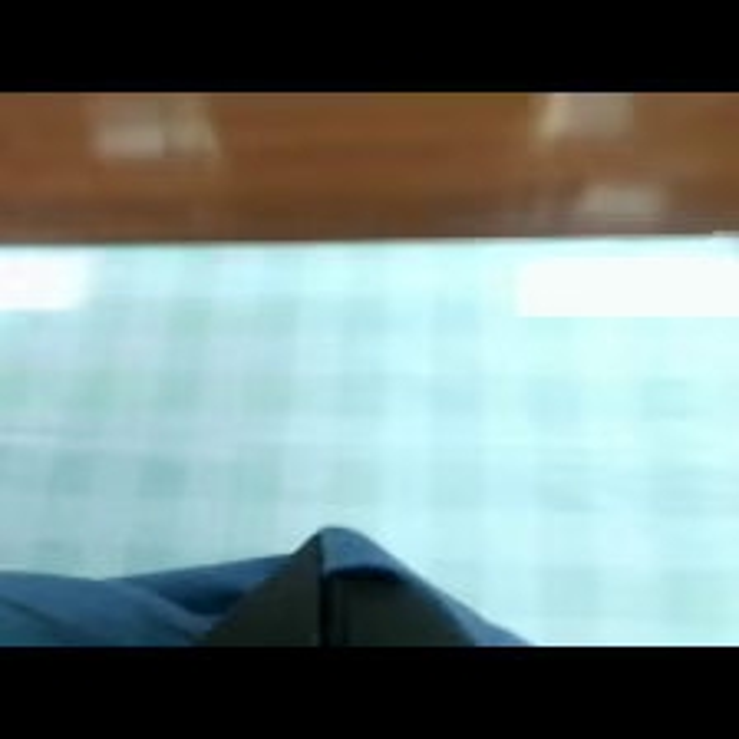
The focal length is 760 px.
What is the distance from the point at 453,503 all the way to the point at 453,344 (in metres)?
0.15

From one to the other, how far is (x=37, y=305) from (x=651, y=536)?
0.57 metres

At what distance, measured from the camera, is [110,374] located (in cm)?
68.1

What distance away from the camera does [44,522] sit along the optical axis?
61.5 cm

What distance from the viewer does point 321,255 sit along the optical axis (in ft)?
2.32

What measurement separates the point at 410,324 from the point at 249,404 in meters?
0.16

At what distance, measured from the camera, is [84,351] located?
69.6 centimetres

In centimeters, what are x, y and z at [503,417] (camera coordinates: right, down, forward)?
(14.9, 0.6, 61.7)

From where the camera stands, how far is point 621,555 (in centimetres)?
54.9

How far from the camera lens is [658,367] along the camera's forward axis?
0.61 metres

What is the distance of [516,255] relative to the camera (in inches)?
26.82

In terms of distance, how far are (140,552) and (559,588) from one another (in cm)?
31.7

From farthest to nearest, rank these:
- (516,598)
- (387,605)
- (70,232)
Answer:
(70,232), (516,598), (387,605)

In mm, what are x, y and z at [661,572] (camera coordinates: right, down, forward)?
(243, 116, 541)

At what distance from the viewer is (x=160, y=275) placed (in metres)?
0.73

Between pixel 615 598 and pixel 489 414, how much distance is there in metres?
0.17

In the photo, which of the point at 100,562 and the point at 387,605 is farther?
the point at 100,562

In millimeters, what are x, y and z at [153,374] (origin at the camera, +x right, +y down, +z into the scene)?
(-150, -32, 676)

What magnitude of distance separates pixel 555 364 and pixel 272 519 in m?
0.27

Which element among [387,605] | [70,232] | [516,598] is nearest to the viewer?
[387,605]

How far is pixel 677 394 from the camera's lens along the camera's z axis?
59.9 centimetres

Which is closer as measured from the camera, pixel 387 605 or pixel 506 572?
pixel 387 605
